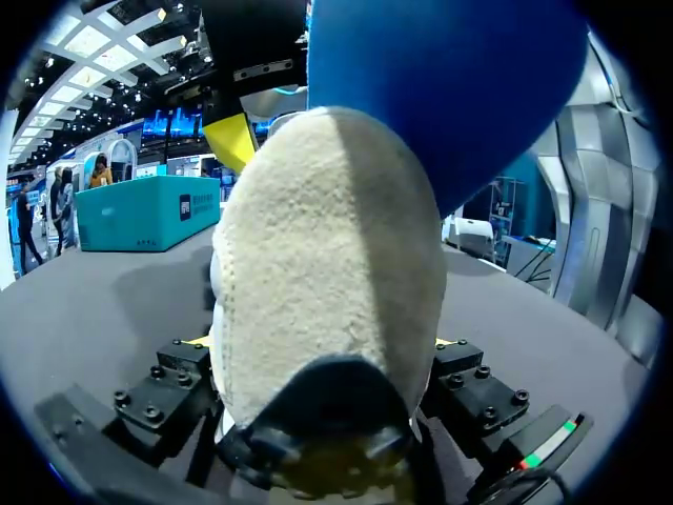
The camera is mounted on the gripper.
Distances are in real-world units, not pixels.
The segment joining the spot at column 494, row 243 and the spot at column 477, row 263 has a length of 1893 mm.
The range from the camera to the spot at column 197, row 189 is 457 mm.
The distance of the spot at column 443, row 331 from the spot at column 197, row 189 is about 557 mm.
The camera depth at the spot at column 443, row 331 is 162 mm.
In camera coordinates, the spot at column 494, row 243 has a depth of 1714 mm.
